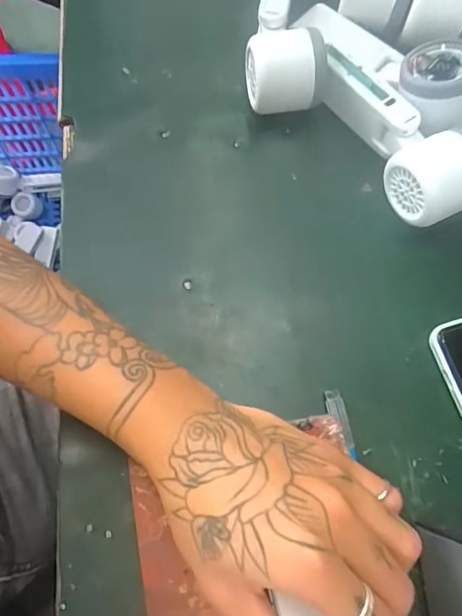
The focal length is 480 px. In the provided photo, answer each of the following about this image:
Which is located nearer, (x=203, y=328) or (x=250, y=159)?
(x=203, y=328)

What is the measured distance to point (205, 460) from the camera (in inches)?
9.40

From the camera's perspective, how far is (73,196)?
0.363 m

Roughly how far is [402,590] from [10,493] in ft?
1.229

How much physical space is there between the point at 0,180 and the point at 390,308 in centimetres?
97.2

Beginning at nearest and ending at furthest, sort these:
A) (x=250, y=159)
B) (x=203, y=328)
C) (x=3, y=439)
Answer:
1. (x=203, y=328)
2. (x=250, y=159)
3. (x=3, y=439)

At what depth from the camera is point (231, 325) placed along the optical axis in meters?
0.355

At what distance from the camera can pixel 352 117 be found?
1.245 ft

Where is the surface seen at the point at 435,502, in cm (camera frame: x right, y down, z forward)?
(13.4, 12.7, 32.6)

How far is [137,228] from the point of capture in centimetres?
36.9

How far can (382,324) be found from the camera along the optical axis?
362 millimetres

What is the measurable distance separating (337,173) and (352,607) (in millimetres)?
299

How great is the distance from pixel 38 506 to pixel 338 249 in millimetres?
371

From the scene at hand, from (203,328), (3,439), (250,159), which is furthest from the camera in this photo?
(3,439)

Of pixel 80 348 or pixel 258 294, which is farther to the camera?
pixel 258 294

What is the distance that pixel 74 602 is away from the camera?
29.9cm

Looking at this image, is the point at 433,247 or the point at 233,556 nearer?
the point at 233,556

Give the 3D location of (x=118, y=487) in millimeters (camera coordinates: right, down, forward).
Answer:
(-73, 116, 315)

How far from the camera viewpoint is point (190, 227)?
0.372 meters

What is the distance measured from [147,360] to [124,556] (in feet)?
0.437

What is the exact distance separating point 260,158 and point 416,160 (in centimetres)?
12.0

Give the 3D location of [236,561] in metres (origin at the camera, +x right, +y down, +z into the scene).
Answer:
(0.002, 0.113, 0.220)

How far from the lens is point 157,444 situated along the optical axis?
0.246m
